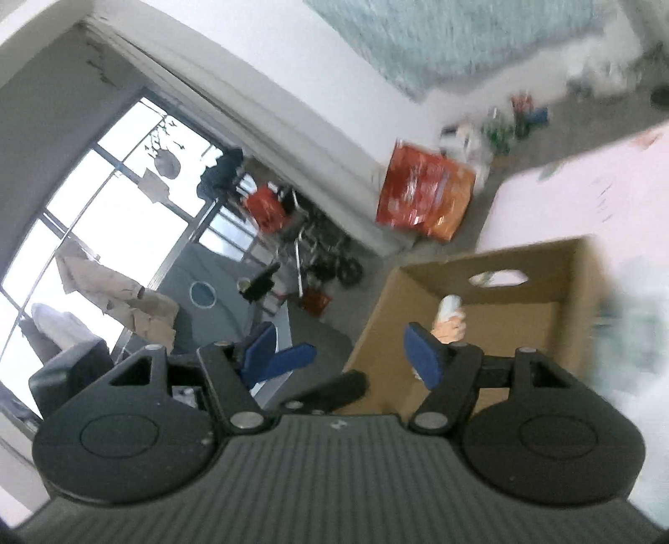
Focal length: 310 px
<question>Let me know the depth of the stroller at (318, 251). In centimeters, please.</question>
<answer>That's 206.1 cm.</answer>
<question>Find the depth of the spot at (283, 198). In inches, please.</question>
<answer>Maybe 93.1 in.</answer>
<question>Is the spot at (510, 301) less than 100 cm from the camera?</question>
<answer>yes</answer>
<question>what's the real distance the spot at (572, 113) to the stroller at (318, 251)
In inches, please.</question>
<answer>It comes to 67.6 in.</answer>
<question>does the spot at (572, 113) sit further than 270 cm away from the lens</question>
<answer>no</answer>
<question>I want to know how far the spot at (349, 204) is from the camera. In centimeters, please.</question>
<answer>Close to 169.6 cm.</answer>
